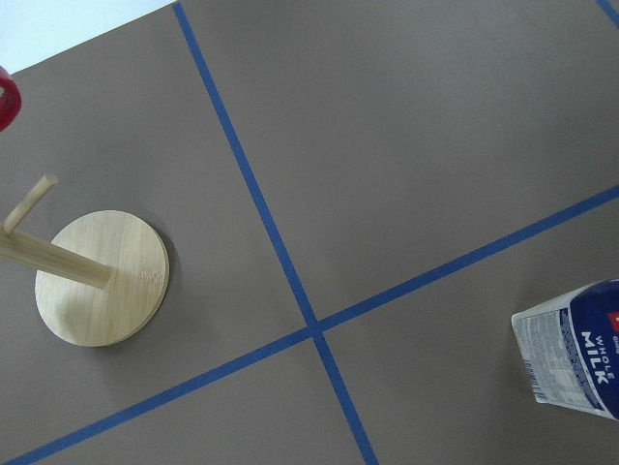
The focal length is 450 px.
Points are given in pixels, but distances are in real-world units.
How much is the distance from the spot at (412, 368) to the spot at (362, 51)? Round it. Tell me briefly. Roughly 31 centimeters in a straight line.
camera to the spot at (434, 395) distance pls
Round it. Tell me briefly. 37 centimeters, roughly.
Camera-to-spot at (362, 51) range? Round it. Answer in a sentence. The camera is 46 centimeters from the spot at (362, 51).
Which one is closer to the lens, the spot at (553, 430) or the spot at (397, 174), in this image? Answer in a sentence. The spot at (553, 430) sits closer.
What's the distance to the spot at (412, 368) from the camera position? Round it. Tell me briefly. Approximately 37 centimeters.
